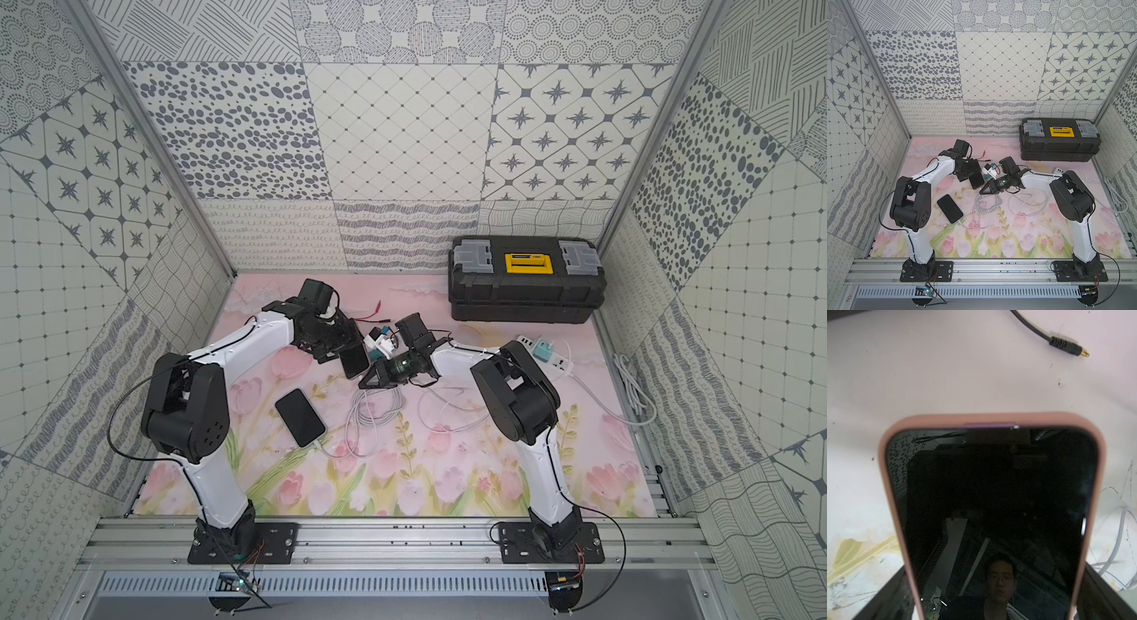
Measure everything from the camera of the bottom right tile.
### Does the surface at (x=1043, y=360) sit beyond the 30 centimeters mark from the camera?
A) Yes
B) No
B

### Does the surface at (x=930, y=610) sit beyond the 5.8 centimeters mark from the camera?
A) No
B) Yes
B

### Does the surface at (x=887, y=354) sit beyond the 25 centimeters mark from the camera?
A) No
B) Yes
A

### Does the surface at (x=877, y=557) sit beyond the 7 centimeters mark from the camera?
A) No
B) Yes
B

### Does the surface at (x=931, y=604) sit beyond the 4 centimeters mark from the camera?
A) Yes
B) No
A

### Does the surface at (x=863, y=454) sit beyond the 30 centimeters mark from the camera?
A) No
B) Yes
A

